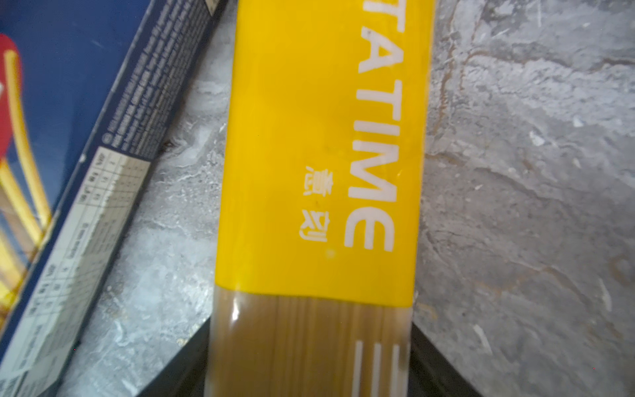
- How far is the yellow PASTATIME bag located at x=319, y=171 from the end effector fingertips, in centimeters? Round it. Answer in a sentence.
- The gap between the jaw tips and the yellow PASTATIME bag located at x=319, y=171 is about 6 centimeters.
